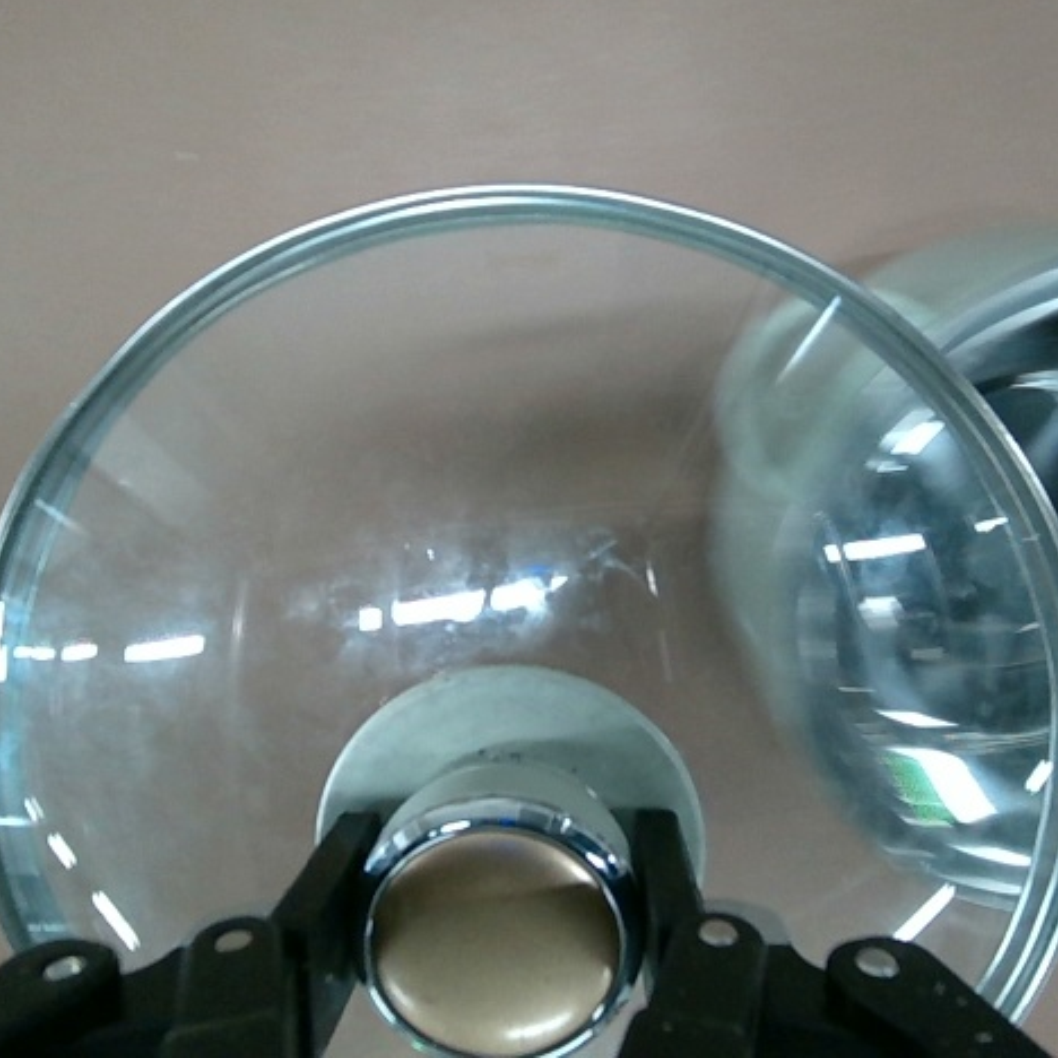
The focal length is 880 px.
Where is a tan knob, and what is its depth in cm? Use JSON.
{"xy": [493, 950], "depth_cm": 12.9}
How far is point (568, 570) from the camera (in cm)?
38.8
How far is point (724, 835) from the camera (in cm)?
43.6
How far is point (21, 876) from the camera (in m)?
0.192
